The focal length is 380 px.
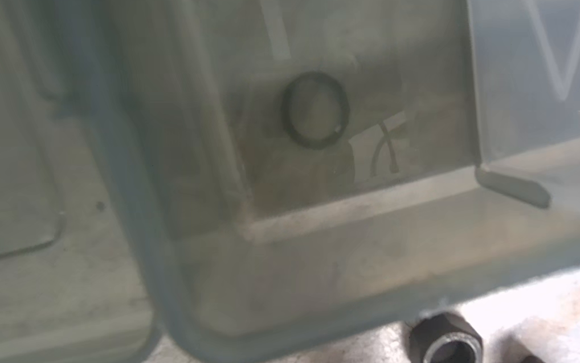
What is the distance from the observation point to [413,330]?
100 millimetres

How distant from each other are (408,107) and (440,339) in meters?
0.057

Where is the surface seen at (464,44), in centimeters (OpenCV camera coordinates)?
(4.1, -3.0, 8.9)

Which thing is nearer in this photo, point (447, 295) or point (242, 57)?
point (447, 295)

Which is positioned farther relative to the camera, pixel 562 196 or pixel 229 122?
pixel 229 122

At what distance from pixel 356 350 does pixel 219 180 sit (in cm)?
5.6

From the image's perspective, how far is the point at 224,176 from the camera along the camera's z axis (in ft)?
0.302

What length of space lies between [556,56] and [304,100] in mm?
50

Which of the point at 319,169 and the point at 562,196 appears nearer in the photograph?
the point at 562,196

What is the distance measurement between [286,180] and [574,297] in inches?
3.57

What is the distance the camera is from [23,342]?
0.097 meters

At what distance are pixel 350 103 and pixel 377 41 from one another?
0.046ft

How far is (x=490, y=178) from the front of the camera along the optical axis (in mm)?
86

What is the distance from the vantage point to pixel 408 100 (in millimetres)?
90

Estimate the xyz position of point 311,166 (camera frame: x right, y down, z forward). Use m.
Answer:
(0.006, -0.003, 0.092)

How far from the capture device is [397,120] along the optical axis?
0.091m

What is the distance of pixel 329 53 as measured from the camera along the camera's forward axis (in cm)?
8.9

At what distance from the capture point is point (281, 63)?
0.089 m

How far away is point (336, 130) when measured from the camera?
0.091 metres

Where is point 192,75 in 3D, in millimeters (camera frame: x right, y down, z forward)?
(-20, -20, 88)
